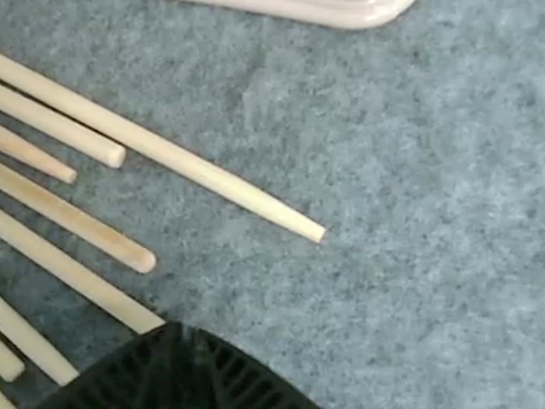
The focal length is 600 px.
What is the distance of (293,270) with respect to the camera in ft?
0.458

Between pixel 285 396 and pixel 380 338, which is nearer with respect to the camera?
pixel 285 396

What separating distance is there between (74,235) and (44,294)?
0.051ft

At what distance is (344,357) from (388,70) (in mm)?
69

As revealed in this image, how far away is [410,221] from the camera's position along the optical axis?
0.465 feet

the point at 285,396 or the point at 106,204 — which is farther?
the point at 106,204

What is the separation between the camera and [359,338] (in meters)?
0.136

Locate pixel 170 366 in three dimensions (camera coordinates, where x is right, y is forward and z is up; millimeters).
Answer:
(-19, 111, -30)

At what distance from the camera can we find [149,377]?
103mm

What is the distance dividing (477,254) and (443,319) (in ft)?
0.055

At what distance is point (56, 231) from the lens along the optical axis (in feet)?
0.466

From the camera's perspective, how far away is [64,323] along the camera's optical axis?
13.8cm

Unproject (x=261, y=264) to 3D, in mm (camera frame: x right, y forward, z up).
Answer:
(-2, 140, -14)

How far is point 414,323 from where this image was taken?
0.137m

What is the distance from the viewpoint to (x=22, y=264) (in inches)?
5.52

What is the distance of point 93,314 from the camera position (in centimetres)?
13.8

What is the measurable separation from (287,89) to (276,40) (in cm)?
1.3

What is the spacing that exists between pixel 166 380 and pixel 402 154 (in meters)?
0.076

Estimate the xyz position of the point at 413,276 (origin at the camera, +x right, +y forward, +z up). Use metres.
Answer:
(0.032, 0.139, -0.016)

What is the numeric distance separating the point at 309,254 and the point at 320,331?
0.018 m
